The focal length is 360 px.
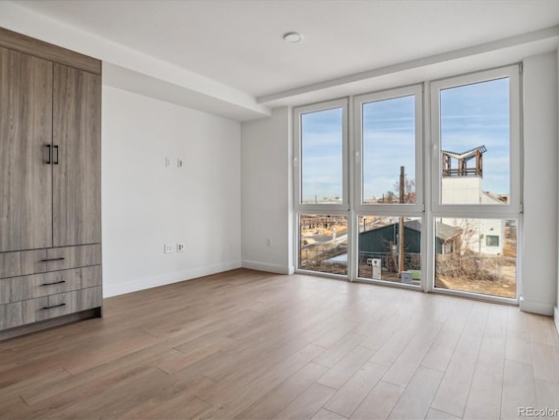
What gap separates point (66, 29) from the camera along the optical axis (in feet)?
9.92

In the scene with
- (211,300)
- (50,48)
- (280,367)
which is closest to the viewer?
(280,367)

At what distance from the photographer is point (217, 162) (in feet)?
17.6

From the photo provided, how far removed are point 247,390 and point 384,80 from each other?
362cm

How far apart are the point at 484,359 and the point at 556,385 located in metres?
0.40

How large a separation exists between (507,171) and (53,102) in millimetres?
4390

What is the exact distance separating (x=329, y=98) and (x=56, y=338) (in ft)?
13.5

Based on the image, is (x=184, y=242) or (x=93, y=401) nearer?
(x=93, y=401)

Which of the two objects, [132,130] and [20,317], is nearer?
[20,317]

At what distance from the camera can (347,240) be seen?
4.92 metres

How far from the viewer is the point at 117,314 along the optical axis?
11.0ft

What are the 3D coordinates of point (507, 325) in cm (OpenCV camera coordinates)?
(195, 99, 315)

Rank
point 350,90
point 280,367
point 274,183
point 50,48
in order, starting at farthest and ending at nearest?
point 274,183
point 350,90
point 50,48
point 280,367

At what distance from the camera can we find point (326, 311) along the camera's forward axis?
350 cm

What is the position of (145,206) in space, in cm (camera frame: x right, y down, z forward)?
(-166, -4, 435)

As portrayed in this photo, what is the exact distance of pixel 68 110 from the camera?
304 cm

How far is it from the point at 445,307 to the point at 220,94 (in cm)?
353

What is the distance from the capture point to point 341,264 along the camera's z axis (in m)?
5.00

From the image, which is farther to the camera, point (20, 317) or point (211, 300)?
point (211, 300)

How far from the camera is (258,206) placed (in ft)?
18.5

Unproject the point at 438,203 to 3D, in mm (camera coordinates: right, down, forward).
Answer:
(1838, -75, 4218)

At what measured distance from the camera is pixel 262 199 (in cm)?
558

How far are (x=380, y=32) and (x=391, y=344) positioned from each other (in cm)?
263
